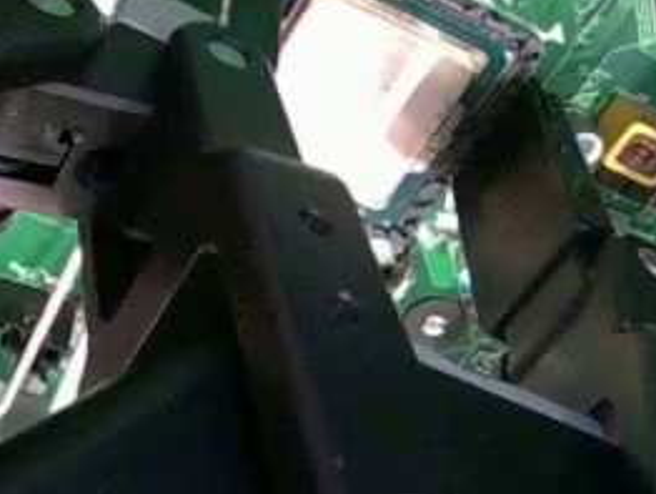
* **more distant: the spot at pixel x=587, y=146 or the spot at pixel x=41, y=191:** spot at pixel x=587, y=146
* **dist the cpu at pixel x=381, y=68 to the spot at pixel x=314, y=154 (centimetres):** 1.8
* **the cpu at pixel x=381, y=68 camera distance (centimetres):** 14.6
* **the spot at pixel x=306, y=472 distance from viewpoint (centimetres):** 6.8
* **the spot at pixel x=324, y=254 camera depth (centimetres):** 8.4
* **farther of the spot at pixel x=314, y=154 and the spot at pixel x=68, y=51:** spot at pixel x=314, y=154
